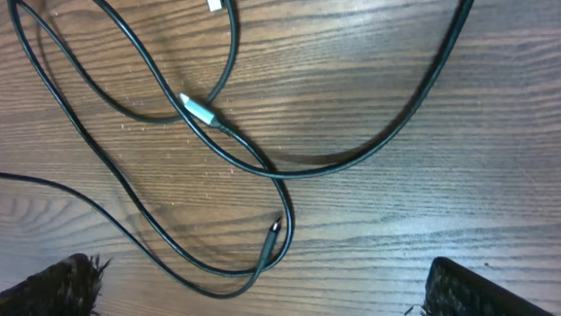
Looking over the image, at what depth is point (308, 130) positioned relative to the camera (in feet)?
0.67

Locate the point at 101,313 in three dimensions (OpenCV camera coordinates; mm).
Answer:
(-207, 179, 377)

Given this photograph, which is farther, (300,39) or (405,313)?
(405,313)

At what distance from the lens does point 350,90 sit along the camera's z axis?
0.19 metres

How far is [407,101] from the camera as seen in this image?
0.591 feet

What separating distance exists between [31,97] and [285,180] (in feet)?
0.80

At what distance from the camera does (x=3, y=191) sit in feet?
1.17

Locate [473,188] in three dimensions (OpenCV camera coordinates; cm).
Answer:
(10.5, 1.7, 18.5)

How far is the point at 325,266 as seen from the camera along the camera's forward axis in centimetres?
23.9

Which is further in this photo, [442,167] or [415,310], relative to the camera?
[415,310]

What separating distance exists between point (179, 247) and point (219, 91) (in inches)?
5.64

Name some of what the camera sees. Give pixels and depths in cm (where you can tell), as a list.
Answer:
- thicker black cable [417,100]
- loose plug [274,230]: 23.5 cm

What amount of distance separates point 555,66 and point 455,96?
0.04 metres

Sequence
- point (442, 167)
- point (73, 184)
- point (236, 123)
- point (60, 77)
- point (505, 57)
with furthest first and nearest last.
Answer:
point (73, 184) > point (60, 77) > point (236, 123) > point (442, 167) > point (505, 57)

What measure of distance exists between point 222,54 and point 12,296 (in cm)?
17.1

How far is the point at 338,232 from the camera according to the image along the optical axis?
0.23m

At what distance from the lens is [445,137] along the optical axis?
0.18 m

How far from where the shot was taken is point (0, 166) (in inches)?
13.45
